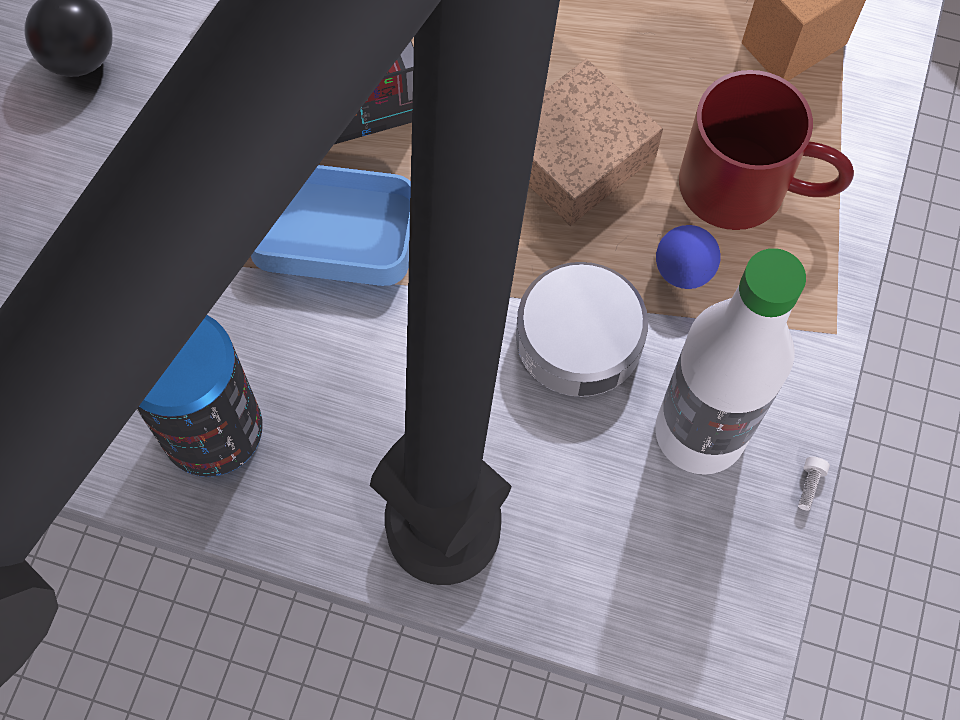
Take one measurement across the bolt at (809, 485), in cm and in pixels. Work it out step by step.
Physical size ≈ 3.3 cm
Opposite edges: (802, 508), (819, 458)
Size in the image = √((819 − 802)² + (508 − 458)²) = 53 px
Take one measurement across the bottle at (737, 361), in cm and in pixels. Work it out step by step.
Physical size ≈ 5.8 cm
Opposite edges: (689, 333), (780, 387)
Size in the image = √((780 − 689)² + (387 − 333)²) = 106 px
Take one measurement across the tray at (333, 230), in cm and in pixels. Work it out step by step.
Physical size ≈ 7.8 cm
Opposite edges: (327, 278), (341, 168)
Size in the image = √((341 − 327)² + (278 − 168)²) = 111 px
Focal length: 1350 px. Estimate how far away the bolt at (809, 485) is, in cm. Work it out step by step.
Distance = focal length × physical size / size in the image = 1350 × 3.3 / 53 = 84.1 cm
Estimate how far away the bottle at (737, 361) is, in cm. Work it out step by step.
Distance = focal length × physical size / size in the image = 1350 × 5.8 / 106 = 73.9 cm
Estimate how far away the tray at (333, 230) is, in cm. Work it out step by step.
Distance = focal length × physical size / size in the image = 1350 × 7.8 / 111 = 94.9 cm
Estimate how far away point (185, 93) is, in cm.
31.4
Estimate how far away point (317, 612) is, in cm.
155.4
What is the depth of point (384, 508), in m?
0.86
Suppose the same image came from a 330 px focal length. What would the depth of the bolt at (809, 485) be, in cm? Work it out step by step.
Distance = focal length × physical size / size in the image = 330 × 3.3 / 53 = 20.5 cm
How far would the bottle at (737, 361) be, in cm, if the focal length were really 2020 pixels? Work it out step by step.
Distance = focal length × physical size / size in the image = 2020 × 5.8 / 106 = 110.5 cm
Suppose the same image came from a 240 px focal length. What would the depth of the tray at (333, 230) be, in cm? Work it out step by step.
Distance = focal length × physical size / size in the image = 240 × 7.8 / 111 = 16.9 cm
